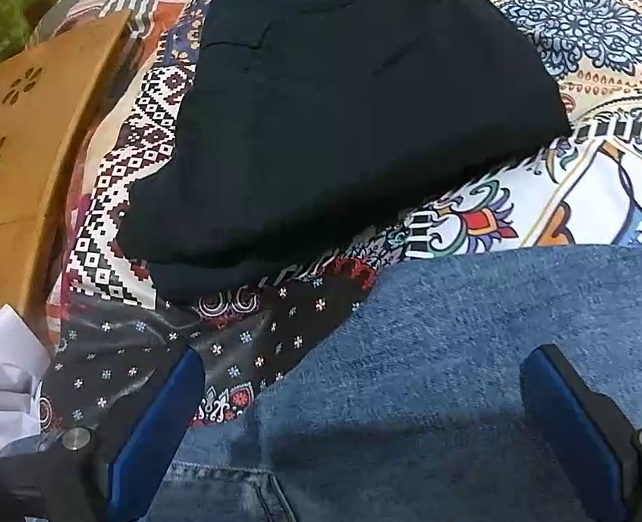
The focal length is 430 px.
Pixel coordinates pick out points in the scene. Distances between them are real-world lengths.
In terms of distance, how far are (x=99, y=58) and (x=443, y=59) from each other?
17.81 inches

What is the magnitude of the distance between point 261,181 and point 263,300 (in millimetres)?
77

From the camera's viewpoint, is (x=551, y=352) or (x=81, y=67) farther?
(x=81, y=67)

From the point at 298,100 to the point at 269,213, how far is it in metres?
0.078

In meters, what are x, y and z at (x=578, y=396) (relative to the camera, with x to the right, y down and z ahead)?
(0.057, 0.032, 0.080)

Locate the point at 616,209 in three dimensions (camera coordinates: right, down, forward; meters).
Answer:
(0.120, -0.020, 0.144)

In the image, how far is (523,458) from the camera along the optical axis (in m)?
0.110

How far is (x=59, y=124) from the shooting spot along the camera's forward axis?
40.4 cm

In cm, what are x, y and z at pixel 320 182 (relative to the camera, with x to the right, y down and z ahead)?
(0.0, -3.9, 20.9)

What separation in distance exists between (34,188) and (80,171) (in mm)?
60

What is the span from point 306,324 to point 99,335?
14.3 centimetres

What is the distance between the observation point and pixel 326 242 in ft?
0.751

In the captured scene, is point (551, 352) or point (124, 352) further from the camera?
point (124, 352)

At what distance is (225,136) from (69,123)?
0.288 m

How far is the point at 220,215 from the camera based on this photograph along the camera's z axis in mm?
226

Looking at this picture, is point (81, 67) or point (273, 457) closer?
point (273, 457)

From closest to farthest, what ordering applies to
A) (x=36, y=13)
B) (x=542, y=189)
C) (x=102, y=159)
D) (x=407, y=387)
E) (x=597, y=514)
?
1. (x=597, y=514)
2. (x=407, y=387)
3. (x=542, y=189)
4. (x=102, y=159)
5. (x=36, y=13)

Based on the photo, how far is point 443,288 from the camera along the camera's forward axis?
0.497 ft

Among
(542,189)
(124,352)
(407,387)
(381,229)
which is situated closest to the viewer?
(407,387)

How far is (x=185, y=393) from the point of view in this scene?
10.3 cm

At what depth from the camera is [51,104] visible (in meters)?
0.425

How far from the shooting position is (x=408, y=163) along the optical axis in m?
0.192

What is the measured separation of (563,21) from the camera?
0.223m
